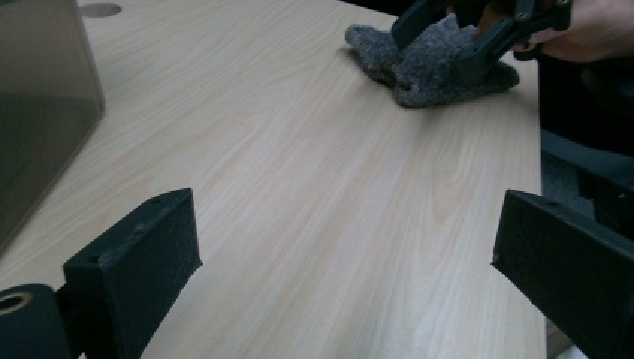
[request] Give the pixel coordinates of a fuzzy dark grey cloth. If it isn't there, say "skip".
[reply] (435, 63)
